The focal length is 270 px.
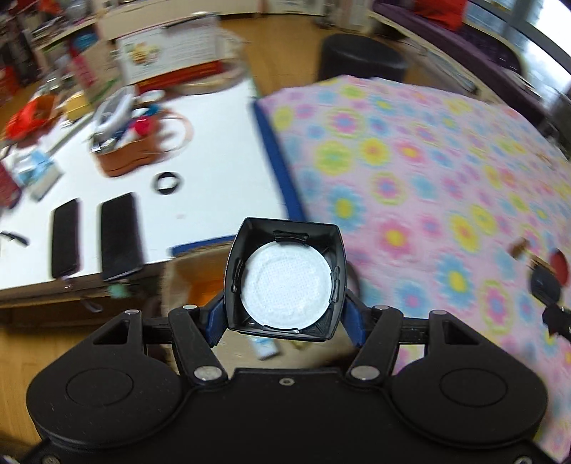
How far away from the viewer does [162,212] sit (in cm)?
41.3

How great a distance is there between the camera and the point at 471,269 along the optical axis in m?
0.294

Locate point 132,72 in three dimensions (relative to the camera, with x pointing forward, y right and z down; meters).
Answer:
(0.468, -0.370, -0.382)

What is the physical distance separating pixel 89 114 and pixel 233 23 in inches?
73.31

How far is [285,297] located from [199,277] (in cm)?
28.4

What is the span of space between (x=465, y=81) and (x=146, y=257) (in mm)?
2357

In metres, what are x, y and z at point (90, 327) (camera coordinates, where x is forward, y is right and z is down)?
(0.536, -0.532, 0.254)

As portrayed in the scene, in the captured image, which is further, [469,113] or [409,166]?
[469,113]

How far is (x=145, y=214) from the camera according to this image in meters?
0.408

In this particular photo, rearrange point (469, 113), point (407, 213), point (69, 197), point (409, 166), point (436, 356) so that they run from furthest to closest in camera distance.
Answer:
point (469, 113)
point (69, 197)
point (409, 166)
point (407, 213)
point (436, 356)

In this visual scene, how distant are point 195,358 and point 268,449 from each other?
0.119ft

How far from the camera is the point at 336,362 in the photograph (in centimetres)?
30.3

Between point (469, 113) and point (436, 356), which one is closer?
point (436, 356)

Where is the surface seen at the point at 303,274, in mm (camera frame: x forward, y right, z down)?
(132, 7, 21)

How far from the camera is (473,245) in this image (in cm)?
31.1

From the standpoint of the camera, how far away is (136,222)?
0.387m

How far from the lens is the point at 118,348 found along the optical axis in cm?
6.2

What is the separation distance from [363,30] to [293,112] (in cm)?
204.5

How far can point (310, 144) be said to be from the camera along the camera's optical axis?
0.430m

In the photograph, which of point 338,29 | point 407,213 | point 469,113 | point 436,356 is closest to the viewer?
point 436,356

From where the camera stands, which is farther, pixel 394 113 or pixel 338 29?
pixel 338 29

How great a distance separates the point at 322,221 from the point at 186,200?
0.230 meters

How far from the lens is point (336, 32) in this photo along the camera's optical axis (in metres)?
1.744
